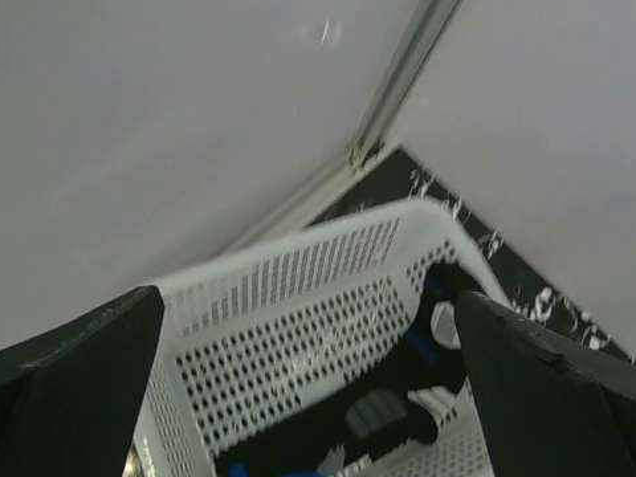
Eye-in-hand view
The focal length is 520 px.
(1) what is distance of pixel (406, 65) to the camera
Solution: 56.8 cm
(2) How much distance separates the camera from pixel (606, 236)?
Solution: 55.1 cm
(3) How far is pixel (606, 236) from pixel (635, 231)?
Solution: 3.2 cm
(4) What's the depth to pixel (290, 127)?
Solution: 50.5 cm
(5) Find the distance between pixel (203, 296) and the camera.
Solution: 47.1 cm
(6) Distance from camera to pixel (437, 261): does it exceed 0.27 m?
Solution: Yep
